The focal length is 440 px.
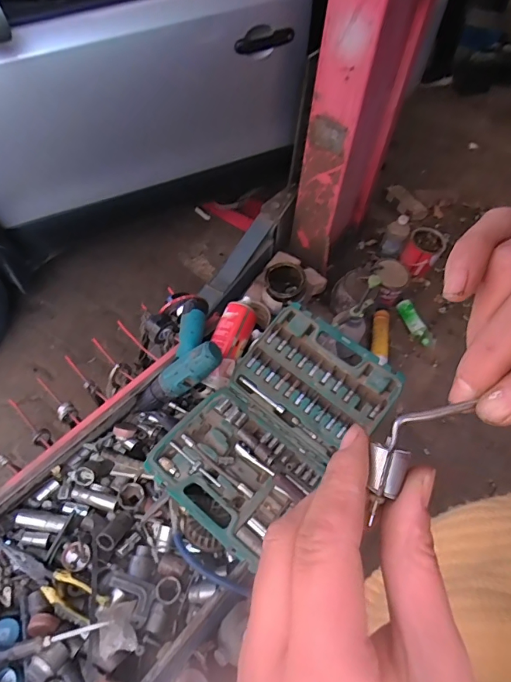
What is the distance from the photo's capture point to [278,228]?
1.717 m

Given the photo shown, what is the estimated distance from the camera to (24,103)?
1.187m

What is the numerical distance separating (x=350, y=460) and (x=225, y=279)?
1.530 m

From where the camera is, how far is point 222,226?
6.350 feet

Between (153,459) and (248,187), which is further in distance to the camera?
(248,187)

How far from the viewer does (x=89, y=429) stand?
72.3 cm

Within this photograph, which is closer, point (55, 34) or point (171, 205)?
point (55, 34)

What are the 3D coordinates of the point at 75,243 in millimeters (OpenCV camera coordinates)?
(-674, -362, 1661)

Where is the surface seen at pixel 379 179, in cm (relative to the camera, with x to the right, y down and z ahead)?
(64.9, -84.1, 232.5)

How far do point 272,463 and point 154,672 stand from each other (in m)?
0.313

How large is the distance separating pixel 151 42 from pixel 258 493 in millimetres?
1203

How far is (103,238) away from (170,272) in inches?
11.28

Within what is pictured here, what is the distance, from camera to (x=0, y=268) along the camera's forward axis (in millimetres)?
1470

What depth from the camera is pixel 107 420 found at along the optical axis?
0.745 meters

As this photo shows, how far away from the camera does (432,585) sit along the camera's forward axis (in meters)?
0.140

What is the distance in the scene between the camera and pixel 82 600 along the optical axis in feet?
2.039

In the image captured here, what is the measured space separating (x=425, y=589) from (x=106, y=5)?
1344 millimetres

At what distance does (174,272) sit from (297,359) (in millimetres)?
1187

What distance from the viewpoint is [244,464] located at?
69.9 cm

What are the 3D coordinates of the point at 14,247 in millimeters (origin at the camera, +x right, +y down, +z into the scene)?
(-748, -288, 1380)

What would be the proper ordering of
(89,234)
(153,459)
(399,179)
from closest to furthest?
(153,459), (89,234), (399,179)

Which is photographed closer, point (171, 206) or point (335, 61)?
point (335, 61)

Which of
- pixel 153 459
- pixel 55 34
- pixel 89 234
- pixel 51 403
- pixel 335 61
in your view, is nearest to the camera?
pixel 153 459
